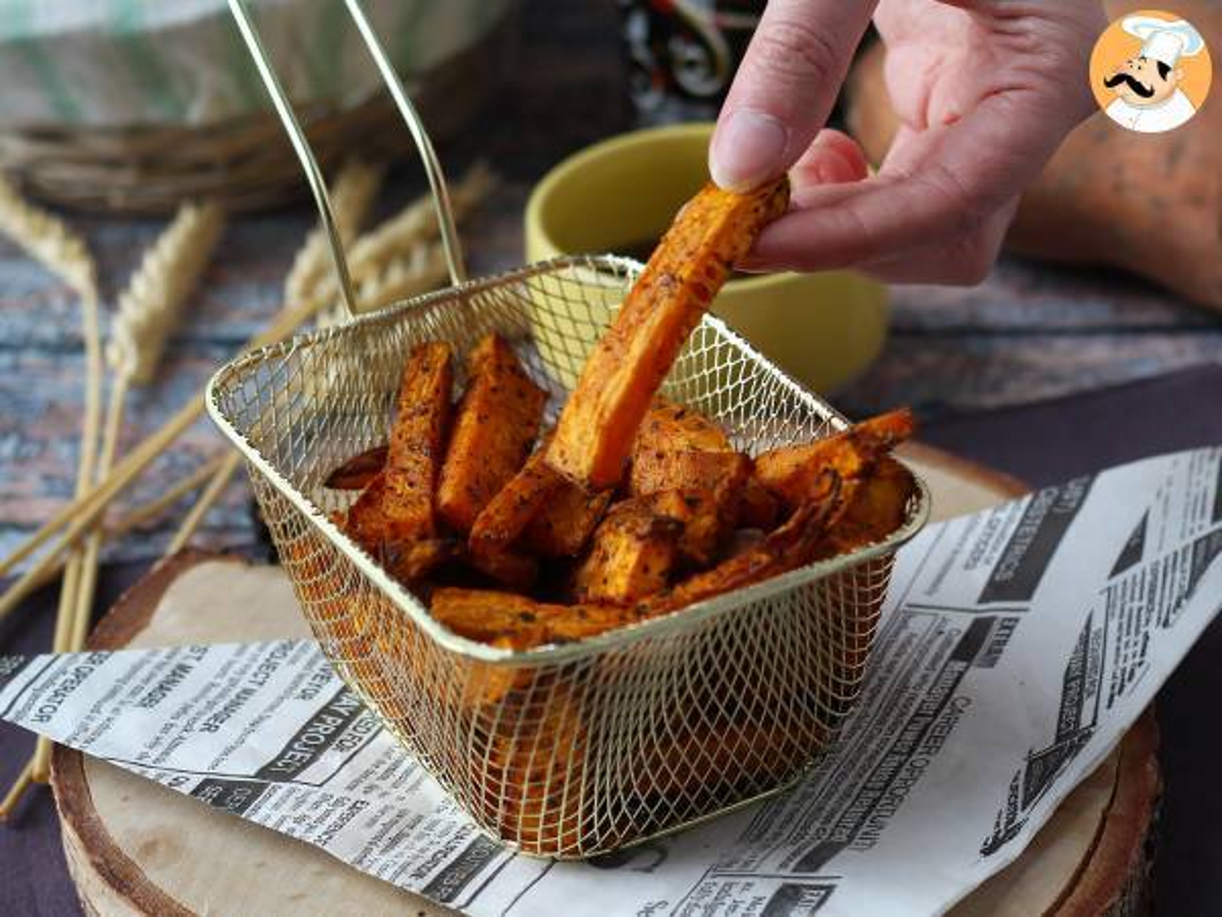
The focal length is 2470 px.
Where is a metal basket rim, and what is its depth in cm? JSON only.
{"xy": [577, 646], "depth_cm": 42.5}
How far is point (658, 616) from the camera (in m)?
0.436
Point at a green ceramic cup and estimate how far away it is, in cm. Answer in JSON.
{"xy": [754, 304], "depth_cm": 61.3}
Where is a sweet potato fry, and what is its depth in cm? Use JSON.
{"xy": [654, 329], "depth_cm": 45.8}
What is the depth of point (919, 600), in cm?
54.1
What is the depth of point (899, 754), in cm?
49.5
